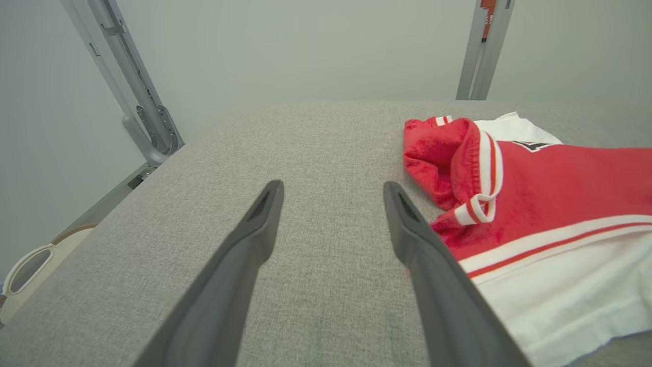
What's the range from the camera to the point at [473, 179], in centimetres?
The point at [473, 179] sits about 17.9 cm away.

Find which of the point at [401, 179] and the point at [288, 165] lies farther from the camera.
It would be the point at [288, 165].

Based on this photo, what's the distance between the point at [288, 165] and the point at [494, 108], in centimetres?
I'd say 30.3 cm.

